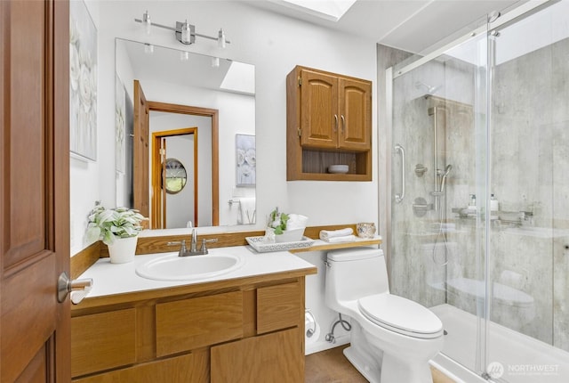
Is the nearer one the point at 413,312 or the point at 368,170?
the point at 413,312

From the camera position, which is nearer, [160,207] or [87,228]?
[87,228]

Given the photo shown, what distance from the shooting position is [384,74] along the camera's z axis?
7.26 feet

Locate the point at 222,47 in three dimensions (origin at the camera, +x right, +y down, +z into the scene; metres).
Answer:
(-0.38, -0.88, 1.64)

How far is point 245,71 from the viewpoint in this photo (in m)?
1.74

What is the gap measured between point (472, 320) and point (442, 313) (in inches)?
8.3

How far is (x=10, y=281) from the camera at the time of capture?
415mm

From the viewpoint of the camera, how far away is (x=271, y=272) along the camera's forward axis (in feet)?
3.92

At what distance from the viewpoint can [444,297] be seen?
2.16 meters

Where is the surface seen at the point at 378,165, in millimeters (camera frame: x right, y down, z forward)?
(760, -212, 2174)

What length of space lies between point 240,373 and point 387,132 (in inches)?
76.7

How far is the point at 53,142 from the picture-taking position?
570 mm

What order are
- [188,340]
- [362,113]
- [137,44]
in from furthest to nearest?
[362,113]
[137,44]
[188,340]

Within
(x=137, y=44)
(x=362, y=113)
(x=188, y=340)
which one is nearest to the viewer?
(x=188, y=340)

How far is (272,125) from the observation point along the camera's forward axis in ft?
5.97

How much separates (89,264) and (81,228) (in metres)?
0.21

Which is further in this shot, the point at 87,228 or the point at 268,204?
the point at 268,204

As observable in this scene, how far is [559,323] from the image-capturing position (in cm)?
174

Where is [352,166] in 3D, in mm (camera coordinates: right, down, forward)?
(519, -193, 2047)

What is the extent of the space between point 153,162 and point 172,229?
1.34ft

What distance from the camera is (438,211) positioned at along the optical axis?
7.30 feet

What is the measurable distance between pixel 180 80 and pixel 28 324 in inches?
57.5

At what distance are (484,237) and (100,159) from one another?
2.46m
